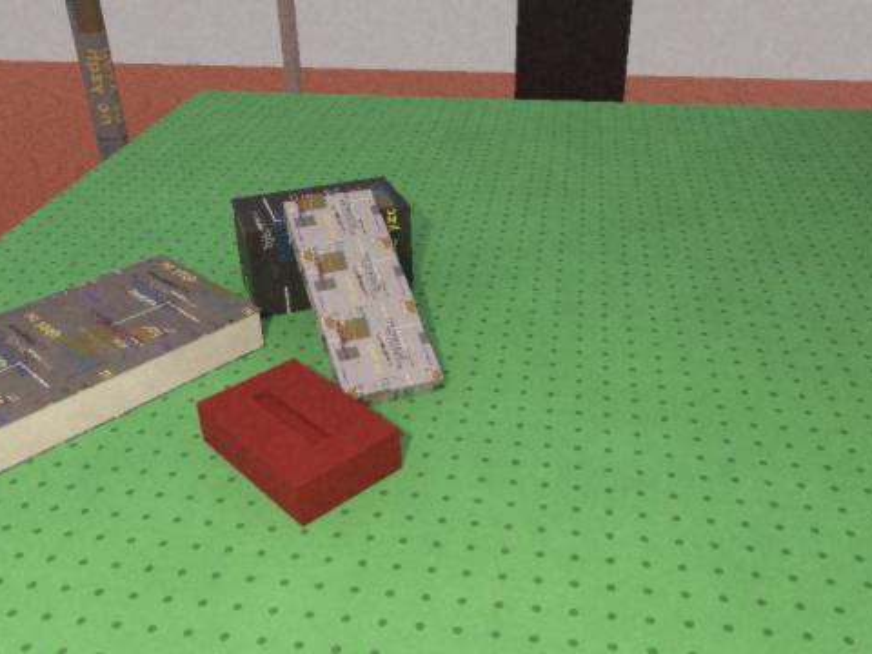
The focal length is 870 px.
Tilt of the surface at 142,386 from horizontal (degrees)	90
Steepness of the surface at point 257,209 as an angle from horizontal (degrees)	0
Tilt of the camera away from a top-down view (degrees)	59
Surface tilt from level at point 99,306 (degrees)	0
